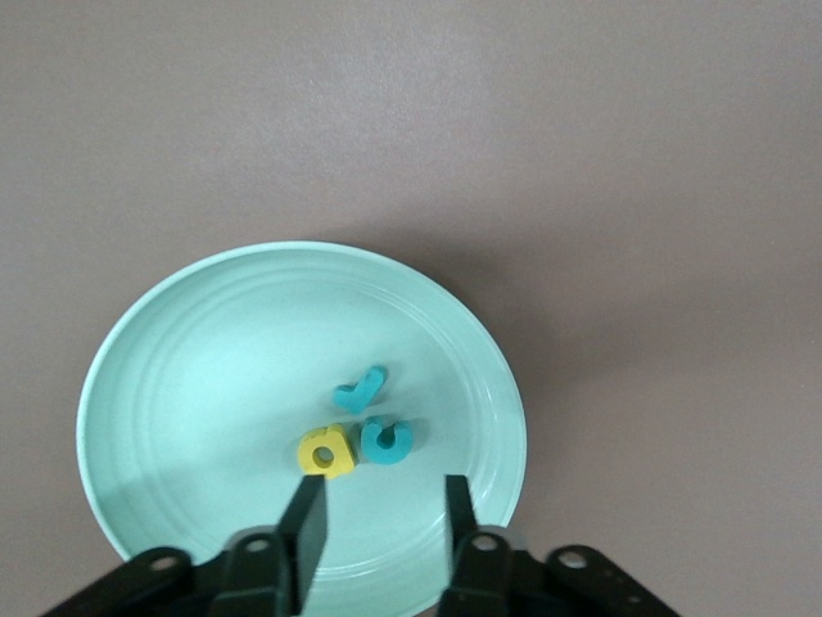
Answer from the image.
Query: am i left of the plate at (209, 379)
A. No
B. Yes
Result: A
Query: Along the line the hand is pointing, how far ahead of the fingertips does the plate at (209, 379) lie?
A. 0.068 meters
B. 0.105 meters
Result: A
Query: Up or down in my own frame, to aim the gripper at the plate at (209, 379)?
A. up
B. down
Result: A
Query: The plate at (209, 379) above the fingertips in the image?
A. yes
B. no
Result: A
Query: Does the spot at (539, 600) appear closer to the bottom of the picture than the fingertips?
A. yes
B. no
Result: A
